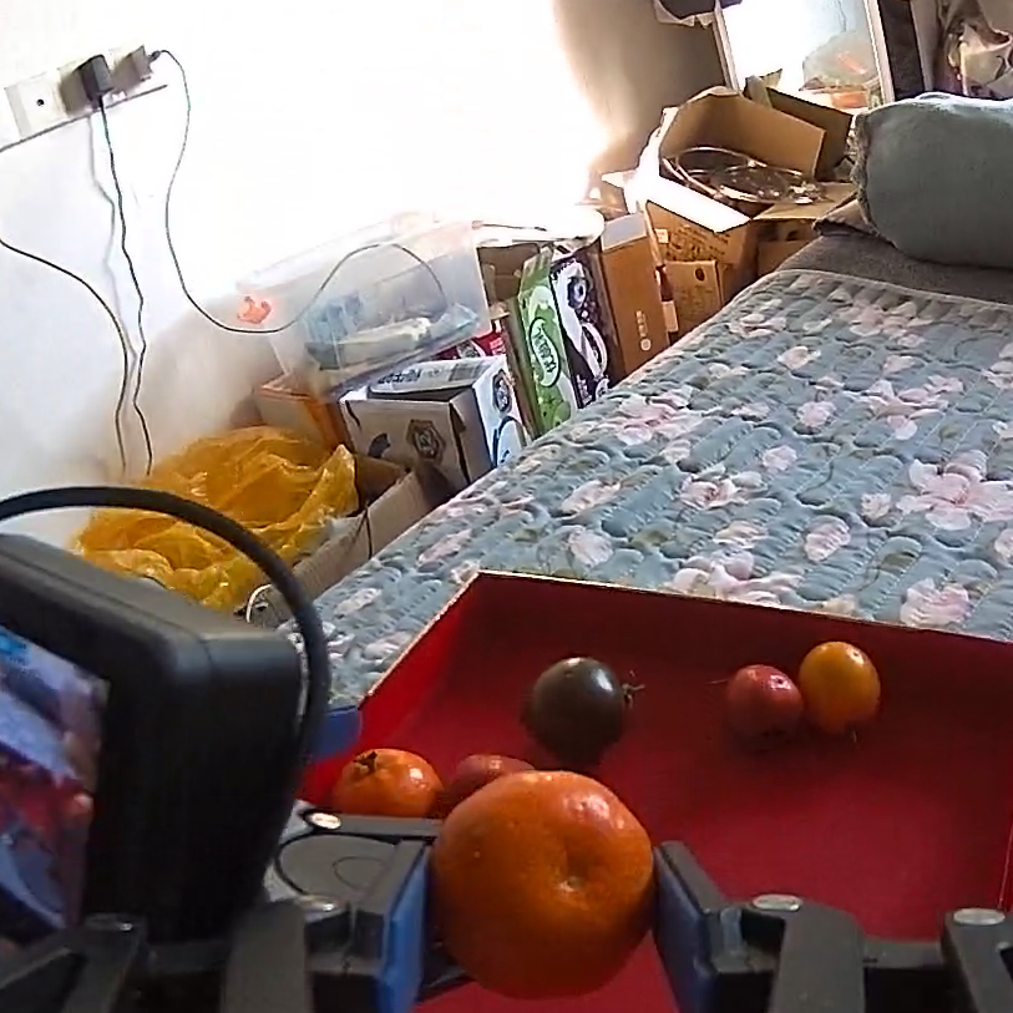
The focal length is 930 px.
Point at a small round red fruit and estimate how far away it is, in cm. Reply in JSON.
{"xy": [760, 700], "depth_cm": 32.5}
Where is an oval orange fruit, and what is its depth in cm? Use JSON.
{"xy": [538, 864], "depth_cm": 12.2}
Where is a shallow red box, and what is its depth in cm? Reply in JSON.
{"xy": [906, 825], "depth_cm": 29.1}
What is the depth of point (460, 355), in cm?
137.6
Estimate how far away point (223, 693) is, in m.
0.128
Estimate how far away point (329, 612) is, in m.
0.491
